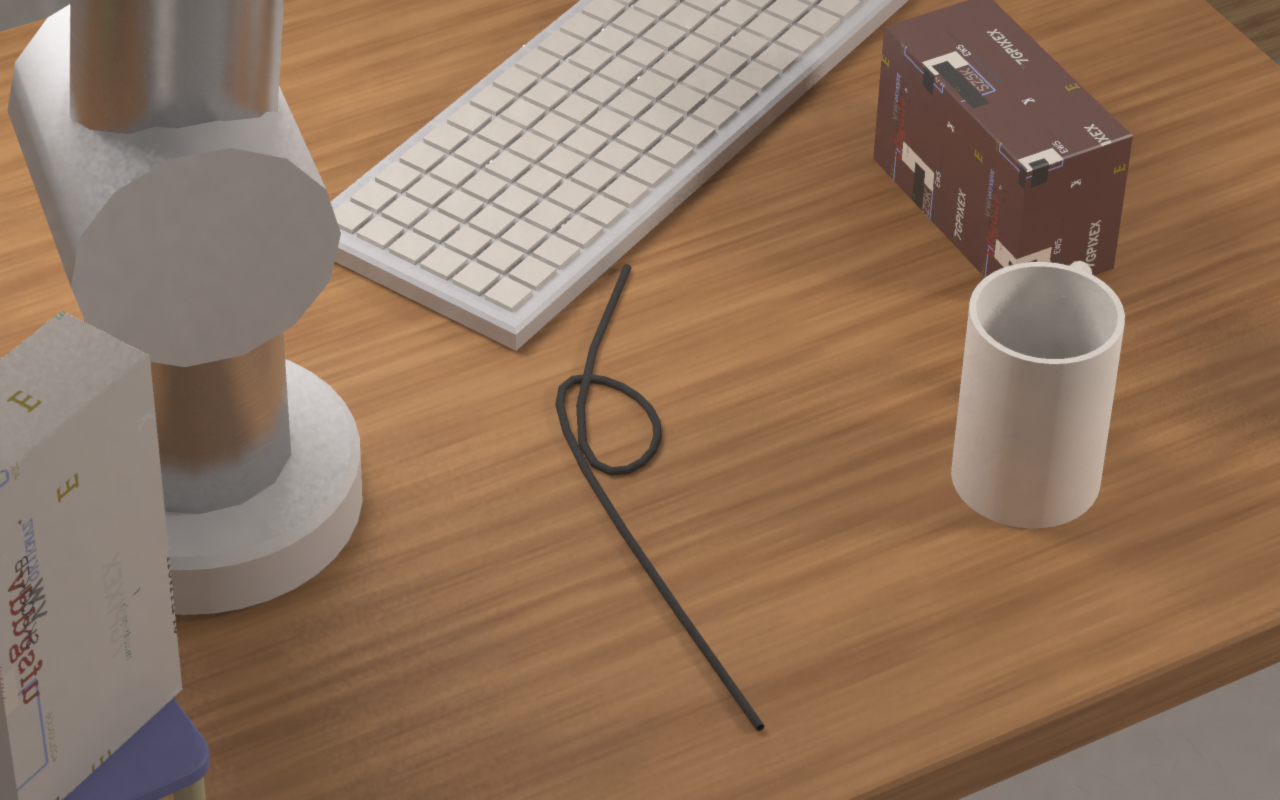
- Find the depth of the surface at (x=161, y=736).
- About 4.4 ft
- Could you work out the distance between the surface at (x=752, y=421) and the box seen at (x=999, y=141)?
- About 0.6 ft
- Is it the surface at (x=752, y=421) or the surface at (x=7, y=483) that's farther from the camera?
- The surface at (x=752, y=421)
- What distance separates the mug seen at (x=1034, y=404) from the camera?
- About 5.0 ft
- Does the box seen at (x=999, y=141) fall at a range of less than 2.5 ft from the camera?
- No
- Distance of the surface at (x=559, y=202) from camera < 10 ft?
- Yes
